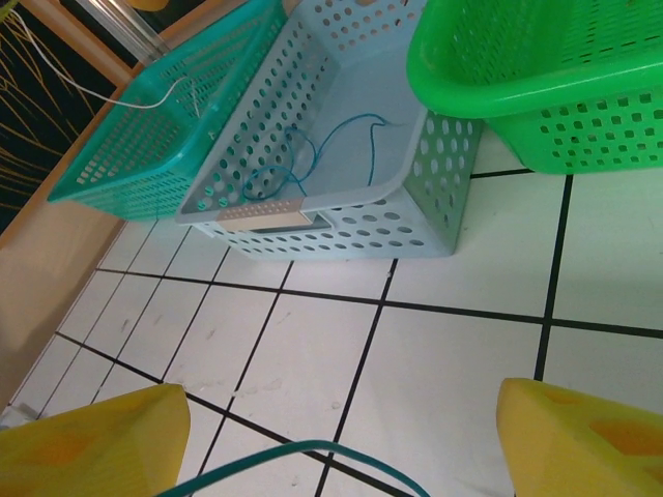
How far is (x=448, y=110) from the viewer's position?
0.188 meters

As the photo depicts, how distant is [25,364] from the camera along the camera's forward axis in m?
0.600

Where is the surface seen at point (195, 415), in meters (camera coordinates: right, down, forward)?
(-0.105, 0.126, 0.315)

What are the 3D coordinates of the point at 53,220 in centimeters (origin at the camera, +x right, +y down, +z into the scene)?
(-42.9, -5.1, 62.5)

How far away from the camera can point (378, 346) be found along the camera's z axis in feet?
0.830

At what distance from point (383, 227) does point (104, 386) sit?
0.349 metres

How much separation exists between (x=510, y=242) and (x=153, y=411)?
0.704 feet

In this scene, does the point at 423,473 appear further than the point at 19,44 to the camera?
No

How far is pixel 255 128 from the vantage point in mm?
382

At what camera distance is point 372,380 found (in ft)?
0.798

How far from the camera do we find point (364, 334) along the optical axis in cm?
26.4

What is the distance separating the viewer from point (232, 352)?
1.077 ft

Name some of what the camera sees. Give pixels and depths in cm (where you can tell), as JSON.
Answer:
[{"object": "white cable", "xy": [147, 107]}, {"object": "blue-green cable", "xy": [312, 446]}, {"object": "light blue basket", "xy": [312, 212], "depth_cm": 23.1}]

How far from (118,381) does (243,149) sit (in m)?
0.260

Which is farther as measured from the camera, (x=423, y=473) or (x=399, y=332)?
(x=399, y=332)

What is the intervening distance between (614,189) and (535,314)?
8.2 cm

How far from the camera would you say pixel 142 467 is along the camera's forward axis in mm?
74

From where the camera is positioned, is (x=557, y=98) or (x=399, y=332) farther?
(x=399, y=332)
